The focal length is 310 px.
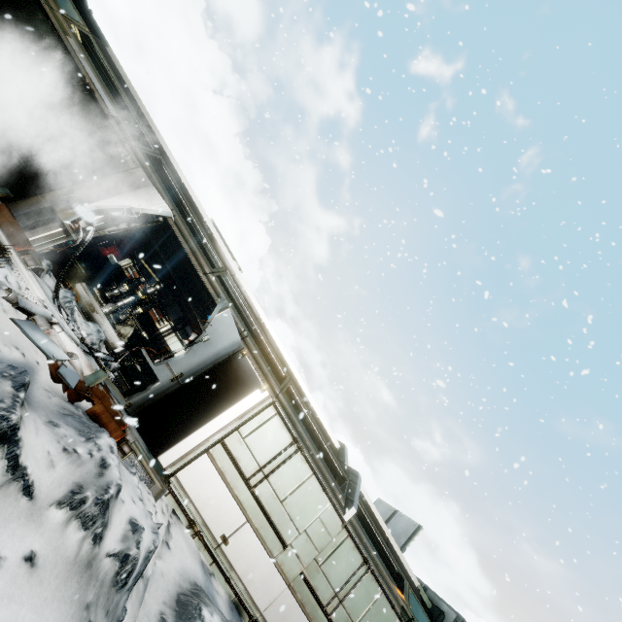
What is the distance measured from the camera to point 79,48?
7.60m

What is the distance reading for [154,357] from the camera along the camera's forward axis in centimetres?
620

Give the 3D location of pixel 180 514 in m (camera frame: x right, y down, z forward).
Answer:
(-2.71, 4.21, 6.44)

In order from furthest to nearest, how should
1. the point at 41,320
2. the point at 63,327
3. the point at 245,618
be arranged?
the point at 245,618 > the point at 63,327 > the point at 41,320

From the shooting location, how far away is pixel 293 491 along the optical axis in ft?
24.3

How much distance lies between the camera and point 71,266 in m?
11.8

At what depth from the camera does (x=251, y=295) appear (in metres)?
11.0

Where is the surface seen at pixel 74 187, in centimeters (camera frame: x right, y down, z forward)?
(-491, -257, 645)

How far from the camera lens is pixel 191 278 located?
13633mm

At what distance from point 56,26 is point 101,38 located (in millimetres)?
4025

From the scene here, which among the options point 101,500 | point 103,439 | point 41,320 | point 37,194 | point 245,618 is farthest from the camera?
point 245,618

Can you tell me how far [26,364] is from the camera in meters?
4.28

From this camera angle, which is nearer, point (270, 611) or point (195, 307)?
point (270, 611)

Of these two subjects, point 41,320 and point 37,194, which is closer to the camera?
point 41,320

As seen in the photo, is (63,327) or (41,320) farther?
(63,327)

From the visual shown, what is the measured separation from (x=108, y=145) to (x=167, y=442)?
6.89 meters

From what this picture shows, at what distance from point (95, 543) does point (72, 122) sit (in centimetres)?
798

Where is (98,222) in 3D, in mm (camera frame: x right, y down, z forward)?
(-4620, -1935, 6766)

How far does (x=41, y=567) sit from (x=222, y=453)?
171 inches

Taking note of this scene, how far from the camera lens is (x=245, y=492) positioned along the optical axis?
7.00m

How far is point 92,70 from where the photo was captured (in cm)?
766

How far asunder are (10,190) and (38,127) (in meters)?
1.46

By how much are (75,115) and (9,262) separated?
3746 mm
